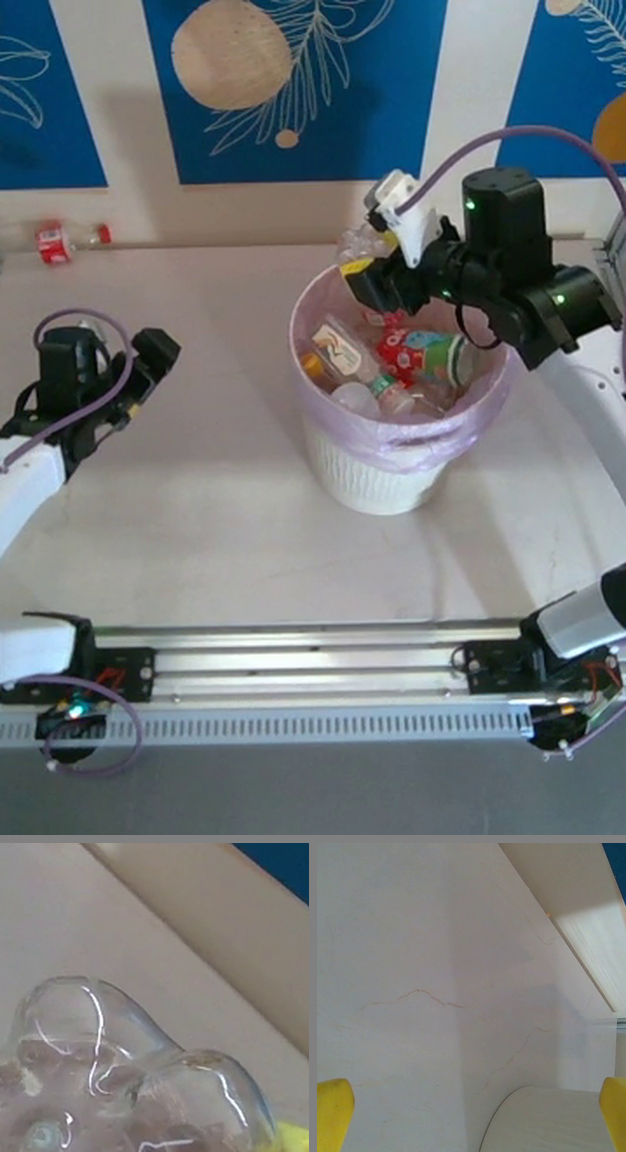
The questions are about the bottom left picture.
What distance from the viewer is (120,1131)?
8.7cm

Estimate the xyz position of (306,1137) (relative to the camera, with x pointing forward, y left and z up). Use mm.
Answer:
(92, -22, -20)

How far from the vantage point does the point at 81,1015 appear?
0.327 feet

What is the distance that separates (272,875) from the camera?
1.882 ft

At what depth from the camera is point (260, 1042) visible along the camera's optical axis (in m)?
0.622

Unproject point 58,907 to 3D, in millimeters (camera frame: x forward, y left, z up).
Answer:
(653, 108, 101)

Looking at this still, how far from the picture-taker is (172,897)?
684mm

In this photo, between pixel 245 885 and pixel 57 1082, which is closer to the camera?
pixel 57 1082

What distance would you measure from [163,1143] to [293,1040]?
584 mm

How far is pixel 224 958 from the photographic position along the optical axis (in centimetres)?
67.2

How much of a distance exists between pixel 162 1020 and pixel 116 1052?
0.507 metres

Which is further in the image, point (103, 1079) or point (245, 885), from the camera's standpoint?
point (245, 885)

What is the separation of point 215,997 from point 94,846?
0.255 metres

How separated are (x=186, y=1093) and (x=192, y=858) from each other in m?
0.570

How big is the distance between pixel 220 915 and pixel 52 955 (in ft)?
0.607

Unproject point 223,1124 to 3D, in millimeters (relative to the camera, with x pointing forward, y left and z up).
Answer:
(89, -10, -18)

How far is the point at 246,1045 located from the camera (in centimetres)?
61.5

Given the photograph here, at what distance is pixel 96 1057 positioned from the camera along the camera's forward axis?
95 millimetres

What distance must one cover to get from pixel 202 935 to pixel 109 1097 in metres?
0.597

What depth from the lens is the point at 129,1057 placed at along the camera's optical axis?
0.315ft
